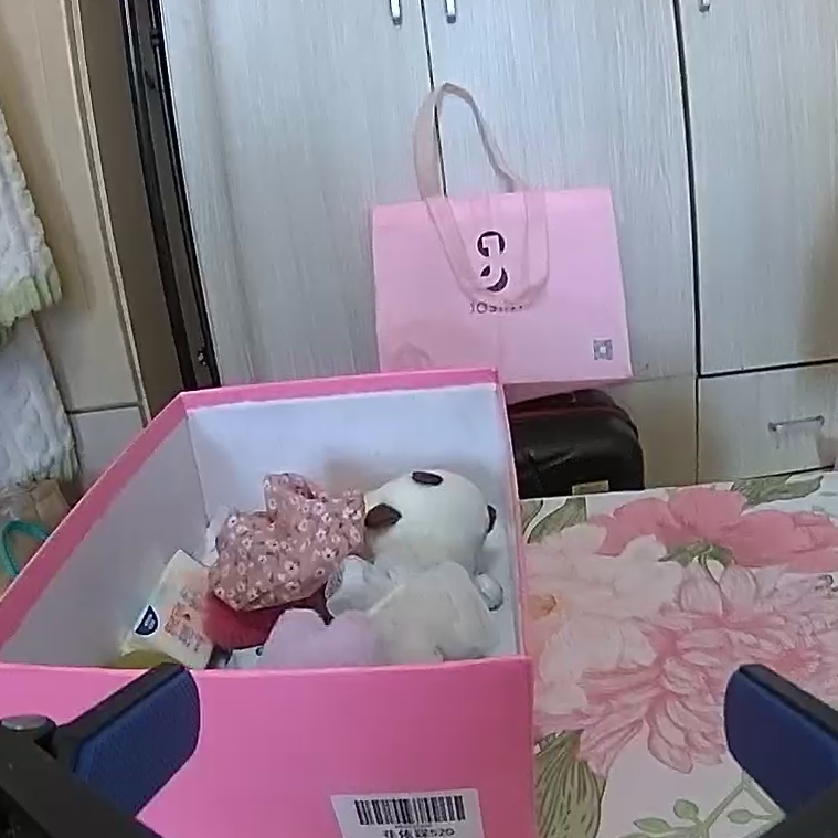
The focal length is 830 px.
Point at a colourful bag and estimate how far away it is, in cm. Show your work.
Location: (508, 278)
Endpoints: (373, 242), (615, 229)
Apparent size = √((615 − 373)² + (242 − 229)²) = 242 px
Real size ≈ 31.0 cm
Depth = focal length × real size ÷ apparent size = 830 × 31.0 ÷ 242 = 106.3 cm
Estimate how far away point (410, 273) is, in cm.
102.3
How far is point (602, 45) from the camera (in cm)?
100.2
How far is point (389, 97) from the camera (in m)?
1.02
